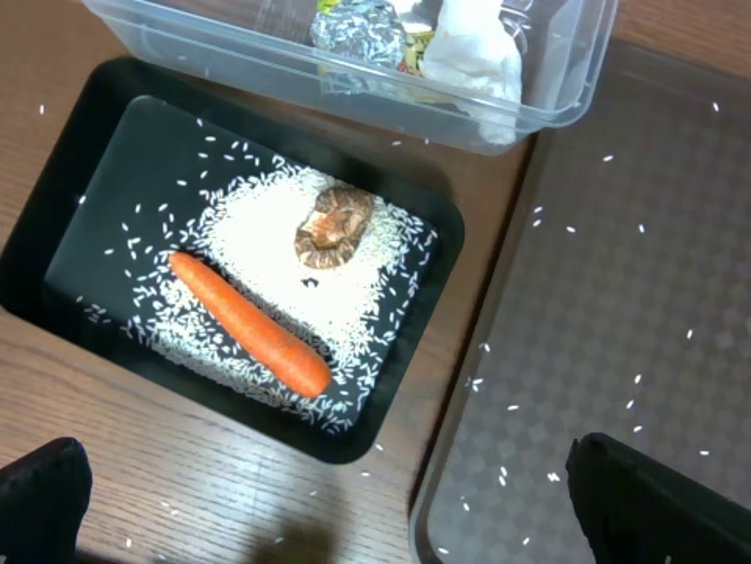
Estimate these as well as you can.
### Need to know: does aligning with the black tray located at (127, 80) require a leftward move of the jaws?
yep

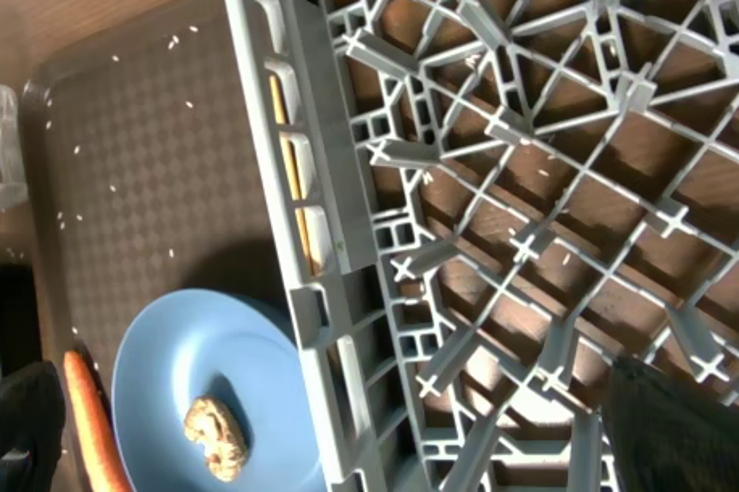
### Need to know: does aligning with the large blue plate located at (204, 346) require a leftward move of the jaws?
yep

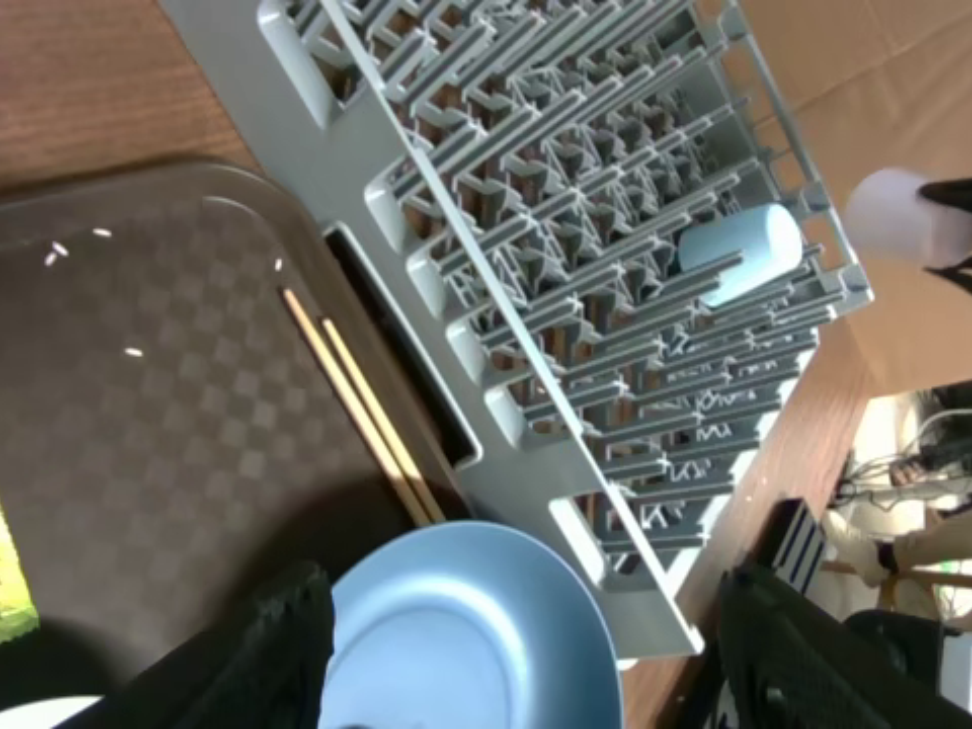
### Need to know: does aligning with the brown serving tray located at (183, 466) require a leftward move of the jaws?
yep

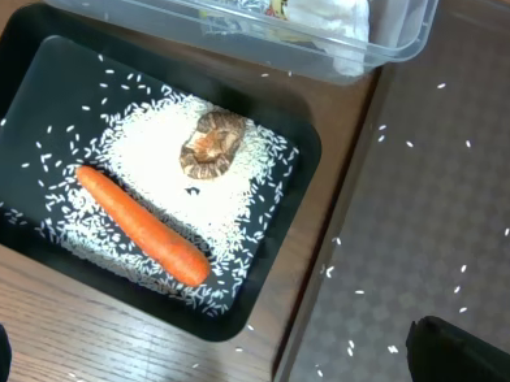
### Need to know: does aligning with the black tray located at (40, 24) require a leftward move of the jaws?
yep

